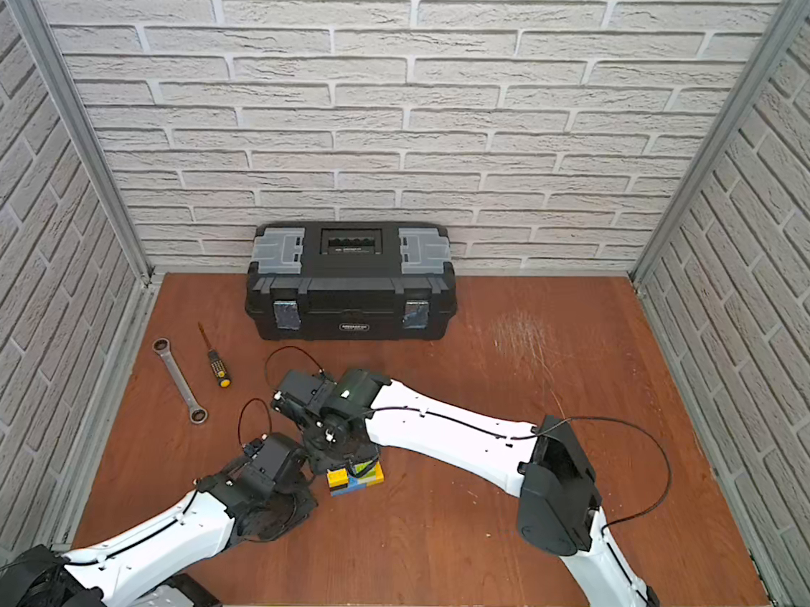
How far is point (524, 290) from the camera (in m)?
1.208
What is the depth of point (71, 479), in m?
0.963
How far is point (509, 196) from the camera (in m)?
1.115
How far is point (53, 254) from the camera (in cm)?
91.0
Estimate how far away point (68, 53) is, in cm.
88.4
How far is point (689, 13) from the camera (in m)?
0.833
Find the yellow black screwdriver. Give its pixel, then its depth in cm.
(218, 368), 102.5 cm
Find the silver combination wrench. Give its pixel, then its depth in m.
(196, 414), 0.986 m
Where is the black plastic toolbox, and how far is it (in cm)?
(307, 281), 97.0 cm
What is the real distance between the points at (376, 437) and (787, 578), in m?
0.772
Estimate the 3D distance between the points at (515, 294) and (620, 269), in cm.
28.2
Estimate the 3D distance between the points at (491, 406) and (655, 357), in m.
0.381
